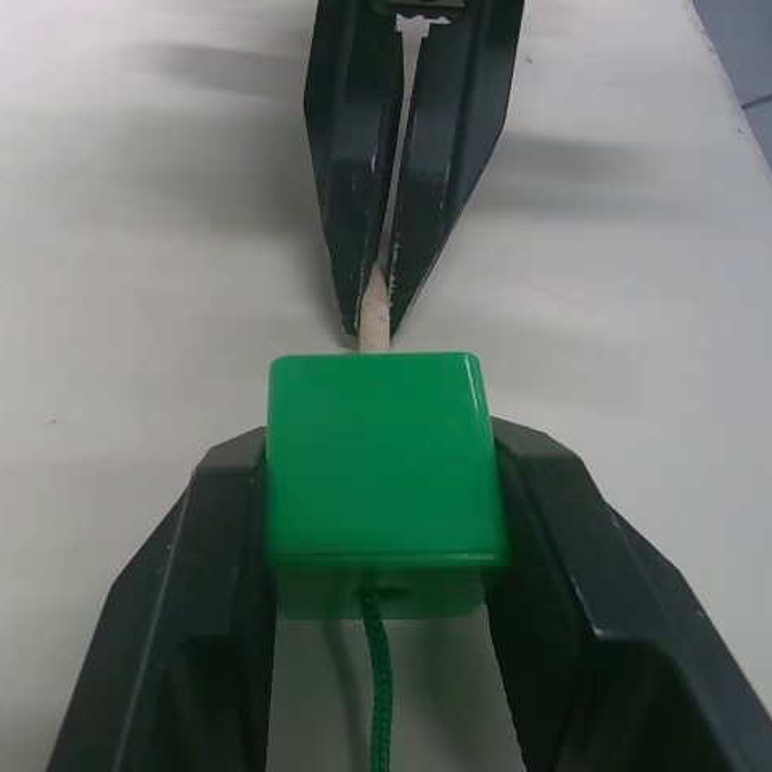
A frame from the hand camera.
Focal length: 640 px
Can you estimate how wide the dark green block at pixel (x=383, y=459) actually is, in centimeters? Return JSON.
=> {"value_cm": 2.7}
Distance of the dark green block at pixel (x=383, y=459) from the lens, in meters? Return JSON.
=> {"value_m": 0.076}
